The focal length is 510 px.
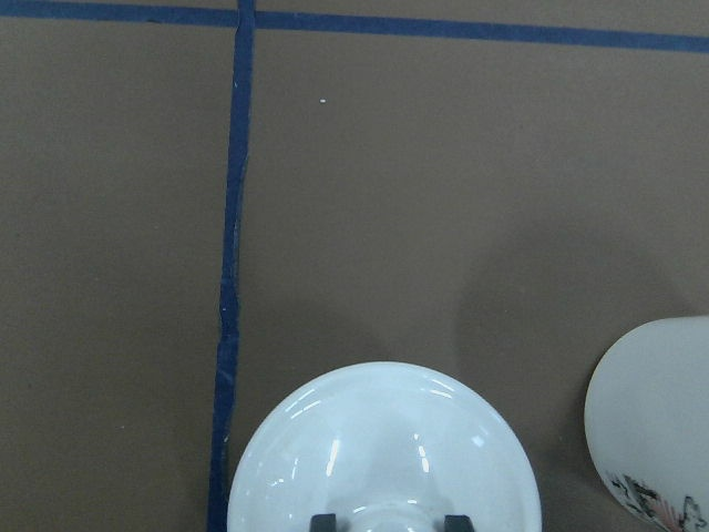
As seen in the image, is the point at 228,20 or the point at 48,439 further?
the point at 228,20

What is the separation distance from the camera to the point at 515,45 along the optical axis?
254 millimetres

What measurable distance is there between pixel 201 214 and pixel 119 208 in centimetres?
3.7

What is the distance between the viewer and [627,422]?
209 mm

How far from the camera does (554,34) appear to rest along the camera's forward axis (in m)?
0.256

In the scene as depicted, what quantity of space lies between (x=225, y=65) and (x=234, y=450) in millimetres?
179

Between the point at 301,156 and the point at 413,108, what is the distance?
59 mm

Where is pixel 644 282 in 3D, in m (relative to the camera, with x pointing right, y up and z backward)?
(0.138, -0.007, -0.245)

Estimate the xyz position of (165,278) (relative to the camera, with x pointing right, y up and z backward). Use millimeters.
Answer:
(-85, -5, -231)

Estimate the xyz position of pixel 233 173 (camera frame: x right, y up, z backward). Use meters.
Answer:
(-0.056, 0.044, -0.239)

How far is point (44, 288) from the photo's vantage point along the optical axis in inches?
8.98

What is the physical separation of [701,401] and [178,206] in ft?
0.726

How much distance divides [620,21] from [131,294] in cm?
27.3

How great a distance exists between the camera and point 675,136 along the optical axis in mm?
252

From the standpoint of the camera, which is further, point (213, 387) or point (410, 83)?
point (410, 83)

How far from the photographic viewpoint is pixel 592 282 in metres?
0.242

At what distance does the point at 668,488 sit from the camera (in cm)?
18.4

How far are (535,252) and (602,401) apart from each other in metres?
0.072

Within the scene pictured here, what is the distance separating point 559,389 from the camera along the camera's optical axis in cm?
23.5

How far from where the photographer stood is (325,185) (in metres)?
0.240
